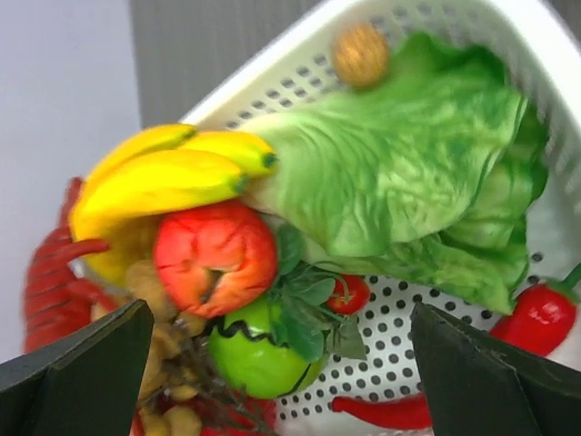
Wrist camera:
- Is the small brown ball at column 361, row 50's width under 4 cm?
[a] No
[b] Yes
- [b] Yes
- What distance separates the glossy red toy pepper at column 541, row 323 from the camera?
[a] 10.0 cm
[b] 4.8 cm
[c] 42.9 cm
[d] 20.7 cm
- [d] 20.7 cm
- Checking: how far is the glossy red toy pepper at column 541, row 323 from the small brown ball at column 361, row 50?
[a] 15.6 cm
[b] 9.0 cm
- [a] 15.6 cm
